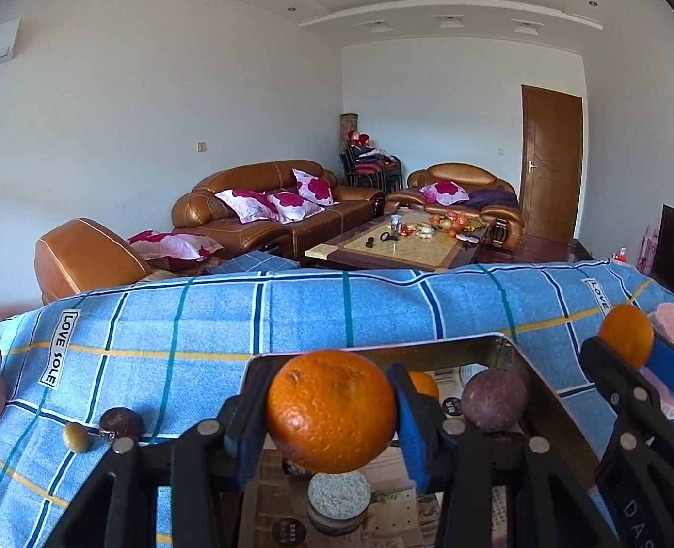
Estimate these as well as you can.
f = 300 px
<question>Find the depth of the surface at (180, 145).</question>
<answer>208 cm.</answer>
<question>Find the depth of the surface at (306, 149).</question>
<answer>350 cm.</answer>
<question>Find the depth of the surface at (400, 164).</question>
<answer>396 cm.</answer>
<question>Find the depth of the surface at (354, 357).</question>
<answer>10 cm.</answer>
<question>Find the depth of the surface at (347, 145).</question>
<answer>377 cm.</answer>
